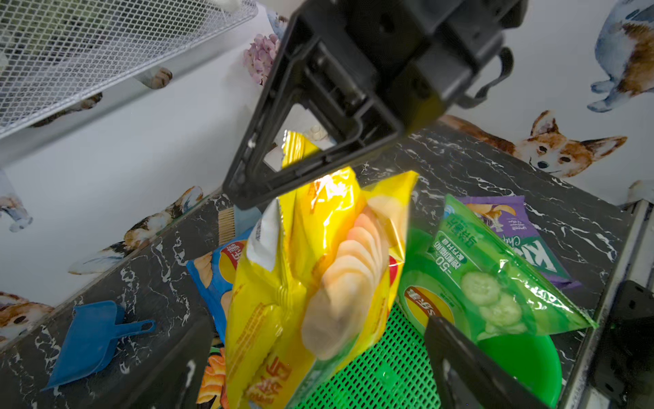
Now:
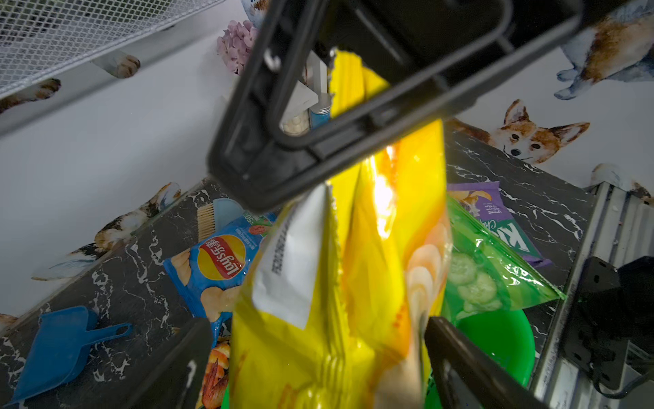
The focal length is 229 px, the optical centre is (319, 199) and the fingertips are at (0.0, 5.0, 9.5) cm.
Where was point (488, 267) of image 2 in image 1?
[513, 289]
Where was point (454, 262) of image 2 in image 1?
[477, 282]
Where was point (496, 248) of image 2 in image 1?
[522, 270]
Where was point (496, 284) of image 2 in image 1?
[520, 307]
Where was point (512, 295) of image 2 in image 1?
[538, 320]
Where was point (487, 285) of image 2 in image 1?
[511, 307]
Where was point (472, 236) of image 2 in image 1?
[496, 256]
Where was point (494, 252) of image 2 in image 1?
[520, 274]
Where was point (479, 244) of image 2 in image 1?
[503, 264]
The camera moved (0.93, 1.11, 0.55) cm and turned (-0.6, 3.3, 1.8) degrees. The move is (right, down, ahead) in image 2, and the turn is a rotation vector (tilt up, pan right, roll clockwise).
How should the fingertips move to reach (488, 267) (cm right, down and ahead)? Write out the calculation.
Same point in image 1: (513, 289)
Lens distortion: small, but non-square pixels can throw off triangulation
Depth by eye: about 25.7 cm
Right of the camera: about 19.1 cm
Down from the camera: about 7.2 cm
Offset = (right, down, depth) - fingertips = (19.1, 7.2, 25.7) - (0.0, 5.0, 9.5) = (19.1, 2.2, 16.2) cm
Between the fingers? no
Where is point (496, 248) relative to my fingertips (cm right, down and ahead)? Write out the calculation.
Same point in image 1: (522, 270)
Lens distortion: small, but non-square pixels can throw off triangulation
Depth by eye: about 25.7 cm
Right of the camera: about 19.9 cm
Down from the camera: about 5.2 cm
Offset = (right, down, depth) - fingertips = (19.9, 5.2, 25.7) - (0.0, 5.0, 9.5) = (19.9, 0.2, 16.2) cm
Between the fingers? no
